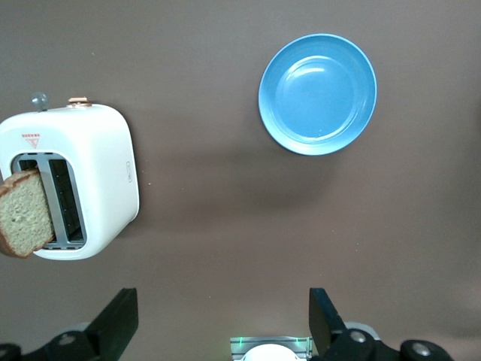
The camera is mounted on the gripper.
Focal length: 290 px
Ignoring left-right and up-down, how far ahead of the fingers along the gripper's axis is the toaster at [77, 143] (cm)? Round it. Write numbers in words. twenty-three centimetres
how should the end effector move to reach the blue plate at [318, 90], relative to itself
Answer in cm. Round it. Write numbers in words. fourteen centimetres right, then nineteen centimetres up, then thirty-six centimetres forward
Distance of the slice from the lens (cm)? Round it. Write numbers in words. thirty-nine centimetres
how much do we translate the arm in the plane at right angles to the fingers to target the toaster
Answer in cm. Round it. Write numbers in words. twenty-one centimetres left, then ten centimetres up
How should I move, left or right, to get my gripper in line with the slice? left
